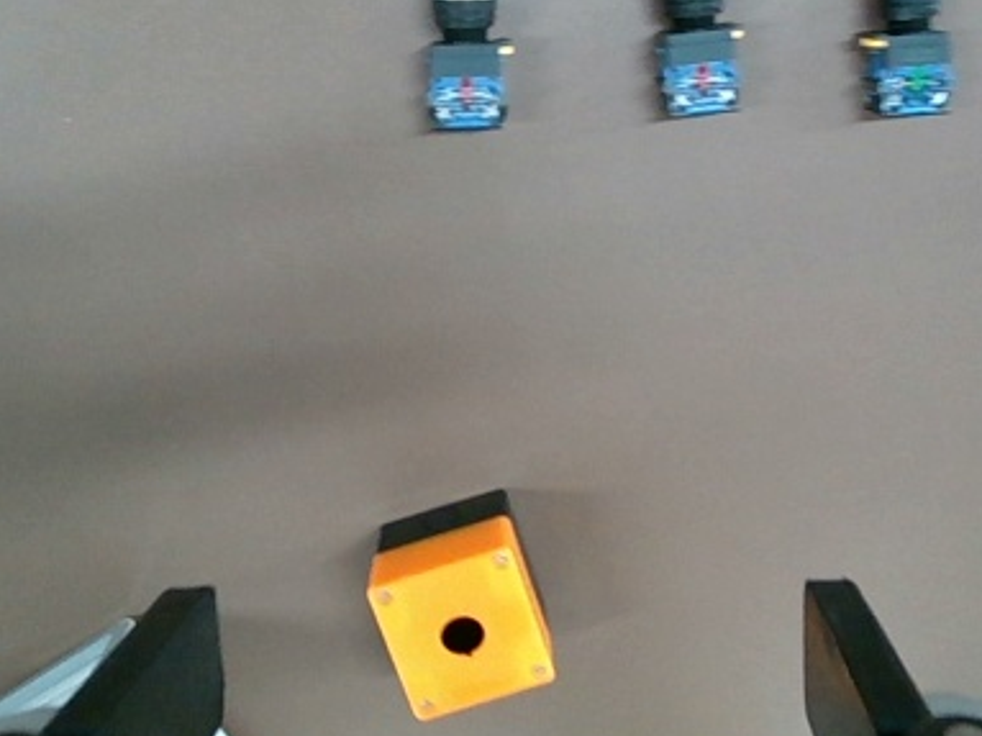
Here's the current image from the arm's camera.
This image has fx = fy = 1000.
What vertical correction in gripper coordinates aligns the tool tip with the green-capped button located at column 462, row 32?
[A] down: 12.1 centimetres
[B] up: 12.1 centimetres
B
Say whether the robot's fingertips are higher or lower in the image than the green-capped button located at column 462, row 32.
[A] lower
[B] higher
A
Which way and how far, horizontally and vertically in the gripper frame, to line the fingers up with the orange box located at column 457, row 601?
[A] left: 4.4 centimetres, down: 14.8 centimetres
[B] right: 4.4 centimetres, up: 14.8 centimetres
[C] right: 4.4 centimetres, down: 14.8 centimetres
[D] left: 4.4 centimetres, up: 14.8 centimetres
A
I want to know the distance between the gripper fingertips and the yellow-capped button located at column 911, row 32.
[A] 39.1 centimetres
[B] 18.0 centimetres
A
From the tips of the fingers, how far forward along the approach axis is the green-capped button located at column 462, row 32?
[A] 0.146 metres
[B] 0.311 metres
B
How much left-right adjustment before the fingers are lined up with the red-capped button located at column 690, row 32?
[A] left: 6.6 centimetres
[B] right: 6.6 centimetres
B
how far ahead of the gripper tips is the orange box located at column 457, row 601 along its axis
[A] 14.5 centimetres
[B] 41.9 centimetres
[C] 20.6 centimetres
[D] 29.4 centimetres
D
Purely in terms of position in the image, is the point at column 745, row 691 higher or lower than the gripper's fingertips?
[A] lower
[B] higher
A
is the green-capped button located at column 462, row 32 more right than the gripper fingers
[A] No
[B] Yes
A
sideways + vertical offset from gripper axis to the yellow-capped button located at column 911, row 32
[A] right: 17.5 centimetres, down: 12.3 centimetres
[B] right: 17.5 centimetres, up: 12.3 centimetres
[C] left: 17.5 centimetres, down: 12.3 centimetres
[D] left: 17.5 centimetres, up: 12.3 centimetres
B
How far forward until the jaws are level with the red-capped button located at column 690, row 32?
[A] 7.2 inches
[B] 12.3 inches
B
